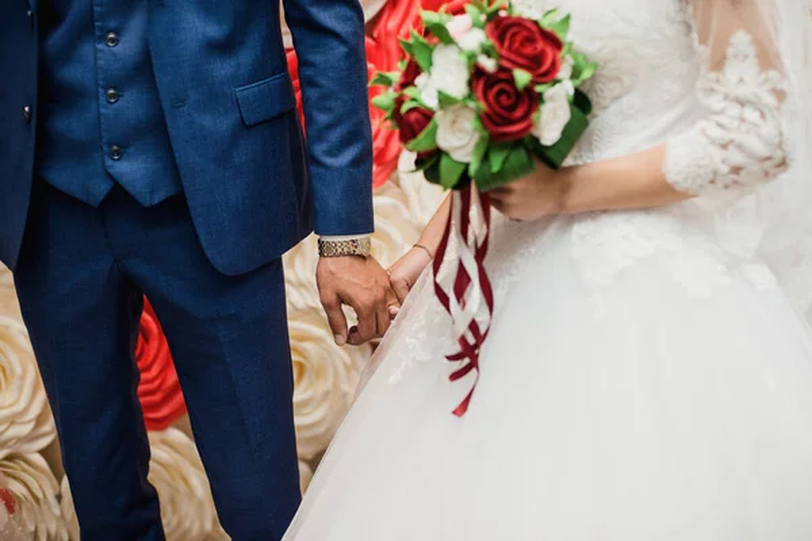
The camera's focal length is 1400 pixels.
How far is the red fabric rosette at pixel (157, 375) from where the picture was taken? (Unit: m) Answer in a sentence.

The red fabric rosette at pixel (157, 375) sits about 2.34 m away.

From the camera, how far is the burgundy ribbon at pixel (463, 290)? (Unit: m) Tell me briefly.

Close to 1.49 m.

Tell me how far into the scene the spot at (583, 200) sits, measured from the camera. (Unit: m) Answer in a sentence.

I'd estimate 1.45 m.

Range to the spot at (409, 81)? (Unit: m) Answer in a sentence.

Its depth is about 1.40 m.

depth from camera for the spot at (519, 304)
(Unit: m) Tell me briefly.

Approximately 1.48 m.

